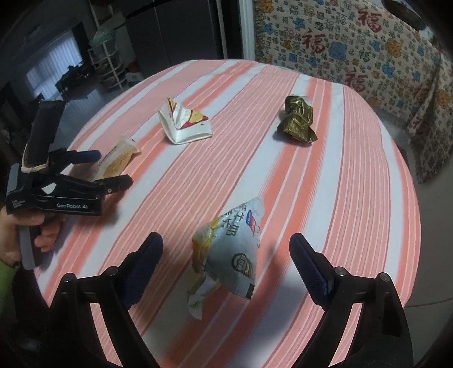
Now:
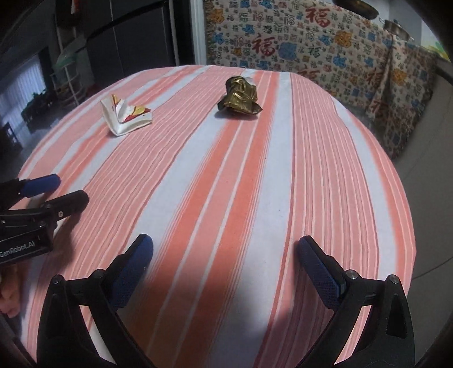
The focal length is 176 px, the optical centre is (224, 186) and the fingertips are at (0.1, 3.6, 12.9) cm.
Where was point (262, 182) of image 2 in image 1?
[308, 220]
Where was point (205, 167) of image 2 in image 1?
[264, 196]
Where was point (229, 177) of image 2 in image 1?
[283, 209]
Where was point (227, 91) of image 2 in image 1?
[286, 110]
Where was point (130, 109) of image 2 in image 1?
[186, 113]
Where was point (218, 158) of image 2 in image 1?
[276, 188]
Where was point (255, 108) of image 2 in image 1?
[311, 136]
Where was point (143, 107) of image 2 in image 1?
[200, 113]
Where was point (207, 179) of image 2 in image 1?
[265, 209]
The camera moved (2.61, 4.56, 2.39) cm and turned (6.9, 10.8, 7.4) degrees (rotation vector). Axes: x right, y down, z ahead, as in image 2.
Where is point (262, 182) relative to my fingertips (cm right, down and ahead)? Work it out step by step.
In image 1: (308, 220)
Lens distortion: small
With the camera's turn undone = (308, 220) rotated by (-6.9, -10.8, -7.4) degrees = (277, 231)
Parallax in y = 231 − 182 = 49 px
Pixels from centre = 231 − 186 = 45 px
Depth = (focal length × move down − pixels from centre × move ahead) / parallax = (176 × 4.56 − 45 × 2.39) / 49 = (802.56 − 107.55) / 49 = 695.01 / 49 = 14.2 cm
Right of the camera = (x − centre x) × depth / focal length = (262 − 224) × 14.2 / 176 = 3.1 cm
Down from the camera = (y − centre y) × depth / focal length = (182 − 186) × 14.2 / 176 = -0.3 cm
Offset = (right, down, depth) − fingertips = (3.1, -0.3, 14.2) − (0.1, 3.6, 12.9) = (3.0, -3.9, 1.3) cm
Is that point where the fingertips would close? no
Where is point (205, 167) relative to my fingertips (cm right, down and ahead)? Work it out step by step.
In image 1: (264, 196)
Lens distortion: small
With the camera's turn undone = (264, 196) rotated by (-6.9, -10.8, -7.4) degrees = (233, 214)
Parallax in y = 214 − 167 = 47 px
Pixels from centre = 214 − 186 = 28 px
Depth = (focal length × move down − pixels from centre × move ahead) / parallax = (176 × 4.56 − 28 × 2.39) / 47 = (802.56 − 66.92) / 47 = 735.64 / 47 = 15.7 cm
Right of the camera = (x − centre x) × depth / focal length = (205 − 224) × 15.7 / 176 = -1.7 cm
Down from the camera = (y − centre y) × depth / focal length = (167 − 186) × 15.7 / 176 = -1.7 cm
Offset = (right, down, depth) − fingertips = (-1.7, -1.7, 15.7) − (0.1, 3.6, 12.9) = (-1.8, -5.3, 2.8) cm
Is that point where the fingertips would close? no
